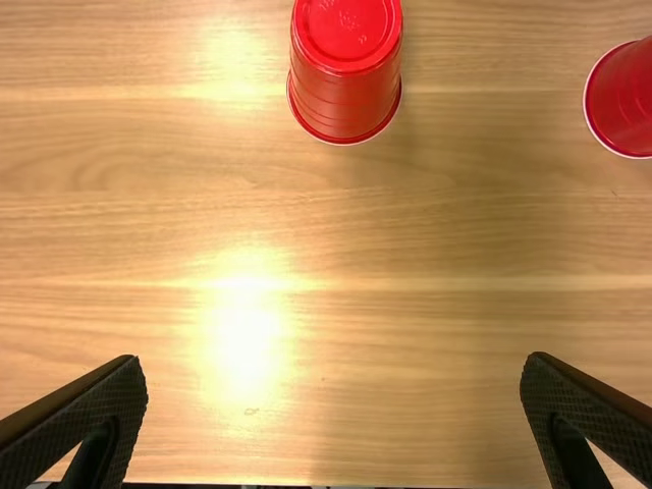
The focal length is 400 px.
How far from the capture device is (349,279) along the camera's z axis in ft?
1.12

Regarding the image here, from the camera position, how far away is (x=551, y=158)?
333 mm

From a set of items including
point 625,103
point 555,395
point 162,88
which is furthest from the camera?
point 162,88

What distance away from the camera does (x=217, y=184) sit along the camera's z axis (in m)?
0.34

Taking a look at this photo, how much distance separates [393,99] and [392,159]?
0.05m

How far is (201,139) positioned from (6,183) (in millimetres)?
175

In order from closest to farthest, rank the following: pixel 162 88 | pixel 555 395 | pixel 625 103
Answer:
pixel 555 395 < pixel 625 103 < pixel 162 88

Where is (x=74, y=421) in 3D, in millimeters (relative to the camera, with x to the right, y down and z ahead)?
(-41, 29, 63)

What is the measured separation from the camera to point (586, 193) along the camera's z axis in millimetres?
333

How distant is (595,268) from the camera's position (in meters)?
0.34

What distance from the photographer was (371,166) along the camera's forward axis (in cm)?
33.6

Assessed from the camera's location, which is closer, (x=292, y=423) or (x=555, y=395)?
(x=555, y=395)

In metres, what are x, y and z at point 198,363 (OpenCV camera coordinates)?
(-0.114, 0.105, 0.346)

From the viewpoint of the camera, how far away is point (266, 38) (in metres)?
0.33

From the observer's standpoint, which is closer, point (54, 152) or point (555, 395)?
point (555, 395)

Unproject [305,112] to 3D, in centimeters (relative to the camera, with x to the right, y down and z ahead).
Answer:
(-1.9, -10.1, 30.8)

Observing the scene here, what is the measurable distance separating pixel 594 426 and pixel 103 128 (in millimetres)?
384

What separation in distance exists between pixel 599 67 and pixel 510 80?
0.237 ft

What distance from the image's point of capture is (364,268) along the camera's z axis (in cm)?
34.0

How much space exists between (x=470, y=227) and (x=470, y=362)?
11.6 centimetres

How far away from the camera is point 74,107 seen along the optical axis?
1.108 feet

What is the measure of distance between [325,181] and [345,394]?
0.605 feet
